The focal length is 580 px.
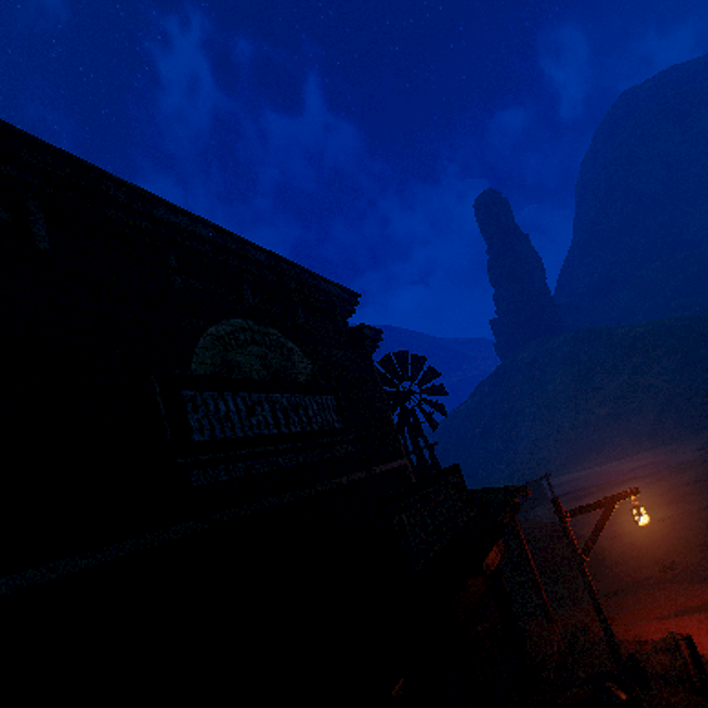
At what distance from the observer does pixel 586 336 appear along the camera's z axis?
61.9 m

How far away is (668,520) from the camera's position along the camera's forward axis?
798 inches

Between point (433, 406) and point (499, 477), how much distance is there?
48.0 metres

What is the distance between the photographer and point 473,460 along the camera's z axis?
231ft

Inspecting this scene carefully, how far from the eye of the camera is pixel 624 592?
48.6 feet

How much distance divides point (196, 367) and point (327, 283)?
5.03 meters

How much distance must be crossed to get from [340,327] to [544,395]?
178 ft

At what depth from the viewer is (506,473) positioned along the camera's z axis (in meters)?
62.0

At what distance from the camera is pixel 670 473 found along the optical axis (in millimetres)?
29865

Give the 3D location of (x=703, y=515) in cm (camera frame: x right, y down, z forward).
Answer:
(1208, 559, 1928)

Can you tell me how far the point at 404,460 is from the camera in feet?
42.4

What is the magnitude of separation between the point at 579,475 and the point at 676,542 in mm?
27847

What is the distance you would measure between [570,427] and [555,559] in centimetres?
3904

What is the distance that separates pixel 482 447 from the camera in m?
70.2

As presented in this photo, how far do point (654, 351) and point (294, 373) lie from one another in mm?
50306

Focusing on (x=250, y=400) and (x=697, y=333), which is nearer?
(x=250, y=400)

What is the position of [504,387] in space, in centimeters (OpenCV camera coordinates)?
(1973, 443, 7484)

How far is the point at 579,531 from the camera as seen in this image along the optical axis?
24.0m

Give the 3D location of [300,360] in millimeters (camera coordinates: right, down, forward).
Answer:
(-895, 112, 10071)
